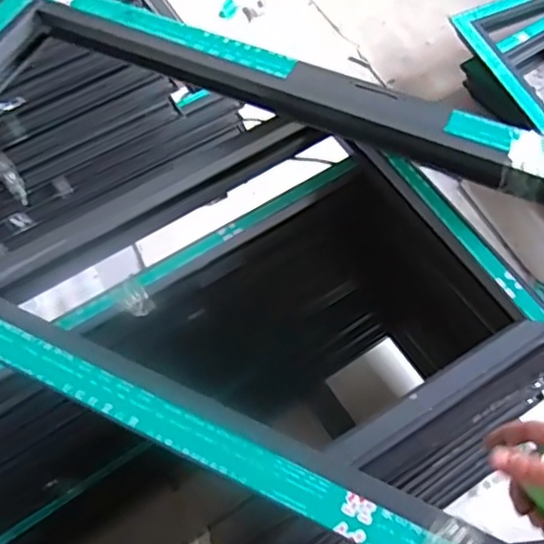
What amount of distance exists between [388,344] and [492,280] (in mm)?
787

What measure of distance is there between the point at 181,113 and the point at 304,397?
84.4cm

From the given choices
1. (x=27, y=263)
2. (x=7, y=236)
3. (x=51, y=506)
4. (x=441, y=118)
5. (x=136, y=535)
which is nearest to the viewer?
(x=441, y=118)

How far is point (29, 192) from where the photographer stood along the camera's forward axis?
1.663 meters

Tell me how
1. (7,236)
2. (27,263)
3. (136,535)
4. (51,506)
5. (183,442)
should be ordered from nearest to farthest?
(183,442), (27,263), (51,506), (136,535), (7,236)

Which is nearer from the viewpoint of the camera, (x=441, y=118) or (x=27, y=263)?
(x=441, y=118)

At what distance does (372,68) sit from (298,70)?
1.429m

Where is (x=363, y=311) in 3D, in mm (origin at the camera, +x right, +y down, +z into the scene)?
(242, 106, 1511)

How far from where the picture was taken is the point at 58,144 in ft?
5.405

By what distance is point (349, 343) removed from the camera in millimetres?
1524

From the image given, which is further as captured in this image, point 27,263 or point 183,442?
point 27,263

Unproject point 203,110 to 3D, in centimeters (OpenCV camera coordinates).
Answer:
(-17.5, -43.8, 176.3)

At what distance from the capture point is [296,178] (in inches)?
76.16

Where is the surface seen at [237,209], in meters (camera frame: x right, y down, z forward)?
(-0.091, -0.187, 1.947)

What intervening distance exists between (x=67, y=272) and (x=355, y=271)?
68.9 cm

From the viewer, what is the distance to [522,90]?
175.1 centimetres

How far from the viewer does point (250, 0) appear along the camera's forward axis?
2.495 m

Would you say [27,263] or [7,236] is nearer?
[27,263]

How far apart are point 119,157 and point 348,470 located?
4.478ft

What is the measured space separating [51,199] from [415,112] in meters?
1.158

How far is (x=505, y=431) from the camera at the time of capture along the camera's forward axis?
1.641 ft

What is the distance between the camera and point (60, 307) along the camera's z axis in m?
1.858

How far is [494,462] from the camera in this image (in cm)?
44.1
